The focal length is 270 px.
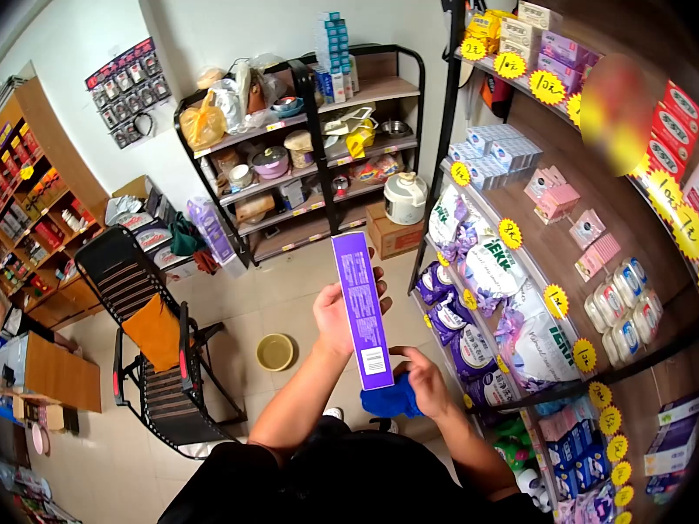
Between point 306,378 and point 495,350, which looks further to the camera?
point 495,350

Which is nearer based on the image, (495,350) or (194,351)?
(495,350)

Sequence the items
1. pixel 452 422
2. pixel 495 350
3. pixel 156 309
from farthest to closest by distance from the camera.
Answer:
1. pixel 156 309
2. pixel 495 350
3. pixel 452 422

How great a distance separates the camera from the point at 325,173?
1.595m

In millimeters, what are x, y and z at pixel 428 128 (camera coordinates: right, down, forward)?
(519, -868, 1538)

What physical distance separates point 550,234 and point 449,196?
466 mm

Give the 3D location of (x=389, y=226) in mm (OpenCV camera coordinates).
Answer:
(271, -241, 1808)

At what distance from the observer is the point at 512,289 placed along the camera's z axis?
0.833 m

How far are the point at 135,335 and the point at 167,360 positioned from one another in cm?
25.2

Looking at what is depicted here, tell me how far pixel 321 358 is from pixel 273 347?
4.352 feet

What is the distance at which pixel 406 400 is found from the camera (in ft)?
1.210

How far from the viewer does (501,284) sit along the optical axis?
2.879 feet

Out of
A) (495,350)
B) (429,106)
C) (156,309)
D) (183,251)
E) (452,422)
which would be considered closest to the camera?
(452,422)

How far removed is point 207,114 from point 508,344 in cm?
167.3

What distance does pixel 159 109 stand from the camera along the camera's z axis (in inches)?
39.80

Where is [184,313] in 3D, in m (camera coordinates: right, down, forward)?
(-0.892, 0.282, 1.237)

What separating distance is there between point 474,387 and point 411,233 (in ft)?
3.569

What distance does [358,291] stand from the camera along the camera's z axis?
0.360 metres

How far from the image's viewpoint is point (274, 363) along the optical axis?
153.4cm

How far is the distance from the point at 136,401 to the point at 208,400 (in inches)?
20.30

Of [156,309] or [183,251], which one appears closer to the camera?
[156,309]

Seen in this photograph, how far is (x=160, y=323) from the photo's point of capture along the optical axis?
1.117 meters

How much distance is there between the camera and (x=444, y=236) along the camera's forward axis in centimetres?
104.9
